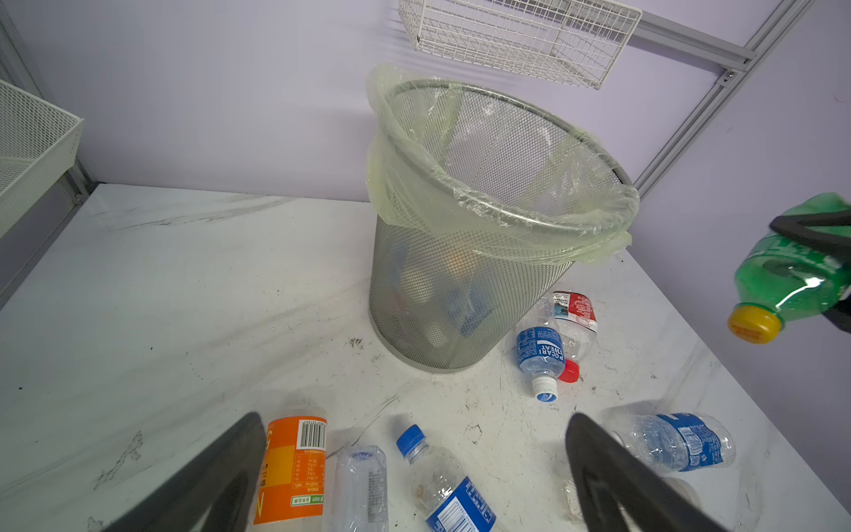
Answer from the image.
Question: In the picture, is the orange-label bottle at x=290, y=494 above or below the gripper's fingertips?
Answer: Below.

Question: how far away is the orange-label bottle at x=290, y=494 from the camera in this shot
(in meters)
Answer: Approx. 0.259 meters.

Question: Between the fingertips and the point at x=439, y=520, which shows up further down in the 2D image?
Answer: The point at x=439, y=520.

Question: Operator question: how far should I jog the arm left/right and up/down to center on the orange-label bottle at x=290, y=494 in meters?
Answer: Left by 0.110 meters and down by 0.196 meters.

